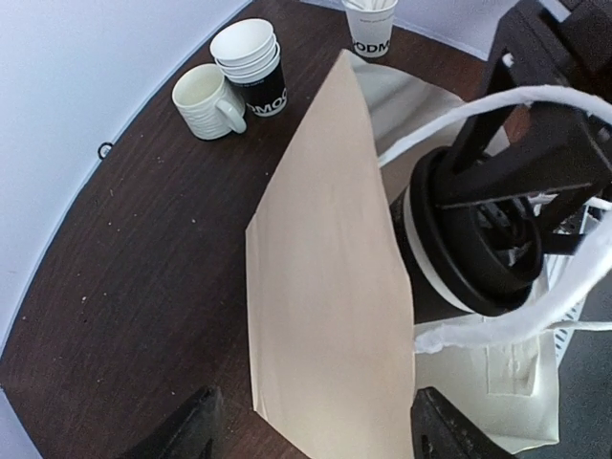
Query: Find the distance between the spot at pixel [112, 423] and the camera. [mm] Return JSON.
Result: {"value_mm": 379}
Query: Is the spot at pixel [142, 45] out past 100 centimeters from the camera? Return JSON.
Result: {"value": false}
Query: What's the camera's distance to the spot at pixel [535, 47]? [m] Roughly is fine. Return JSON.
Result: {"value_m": 0.07}
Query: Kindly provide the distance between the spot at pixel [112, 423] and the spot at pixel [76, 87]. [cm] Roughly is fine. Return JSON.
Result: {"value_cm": 58}
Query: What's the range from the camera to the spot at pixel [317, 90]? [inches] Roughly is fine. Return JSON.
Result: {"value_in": 19}
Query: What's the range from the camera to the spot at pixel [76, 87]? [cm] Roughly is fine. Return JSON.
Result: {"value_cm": 43}
